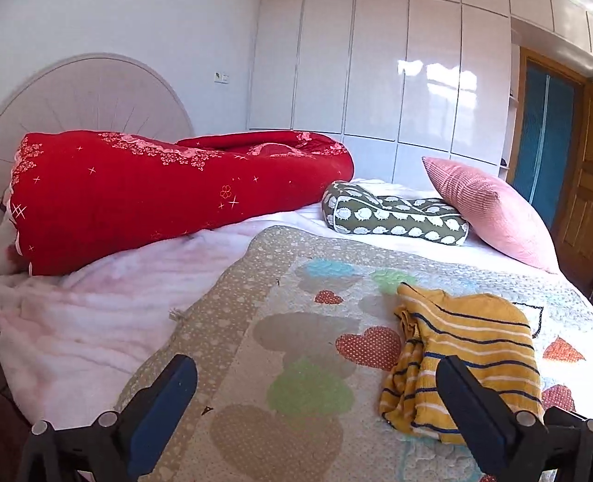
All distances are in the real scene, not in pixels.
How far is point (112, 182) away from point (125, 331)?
329mm

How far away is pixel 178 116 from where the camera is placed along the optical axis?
1.56 meters

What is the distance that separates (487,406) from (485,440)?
1.1 centimetres

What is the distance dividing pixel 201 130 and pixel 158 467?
78.37 inches

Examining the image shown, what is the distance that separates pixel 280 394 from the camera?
28.1 centimetres

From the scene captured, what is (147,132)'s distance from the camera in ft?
4.44

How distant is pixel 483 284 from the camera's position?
0.50 metres

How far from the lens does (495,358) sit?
24.5 centimetres

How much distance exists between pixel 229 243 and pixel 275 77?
2.01m

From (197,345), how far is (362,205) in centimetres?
52.1

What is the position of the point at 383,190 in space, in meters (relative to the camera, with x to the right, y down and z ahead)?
(0.366, -0.220, 1.179)

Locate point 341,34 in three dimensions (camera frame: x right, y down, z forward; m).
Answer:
(0.308, -1.636, 1.806)

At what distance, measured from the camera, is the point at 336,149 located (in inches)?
58.82

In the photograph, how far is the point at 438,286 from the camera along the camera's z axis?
49.3 centimetres

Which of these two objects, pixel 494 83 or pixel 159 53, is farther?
pixel 494 83

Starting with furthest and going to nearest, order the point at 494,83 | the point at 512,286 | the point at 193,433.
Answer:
the point at 494,83 → the point at 512,286 → the point at 193,433

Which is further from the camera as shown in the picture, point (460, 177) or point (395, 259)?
point (460, 177)

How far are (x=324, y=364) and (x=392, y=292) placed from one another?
0.722 ft

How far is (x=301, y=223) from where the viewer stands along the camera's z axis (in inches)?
28.42

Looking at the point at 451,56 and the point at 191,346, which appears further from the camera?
the point at 451,56

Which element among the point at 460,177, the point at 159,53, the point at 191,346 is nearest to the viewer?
the point at 191,346

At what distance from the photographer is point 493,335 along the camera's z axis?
280 millimetres

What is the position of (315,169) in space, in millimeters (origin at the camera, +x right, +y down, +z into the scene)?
(62, -246, 956)
